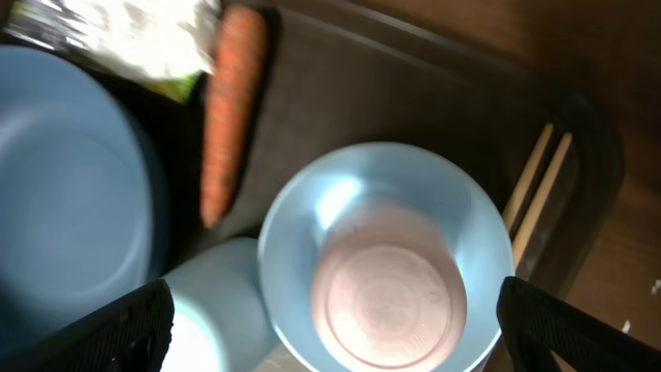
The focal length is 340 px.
Q1. I need to know whether the silvery-white wrapper at <146, 37> is less than 3 inches from the hand's fingertips. Reply YES or NO.
A1. NO

Q2. Which way and how far, horizontally and vertically, to line the fingers up with the light-blue cup at <396, 172> in inches? Positive means right and up.
A2. [+1.3, +0.4]

Q3. Checking: how far is the light-blue cup at <396, 172> from my camera right now in inches?
A3. 6.3

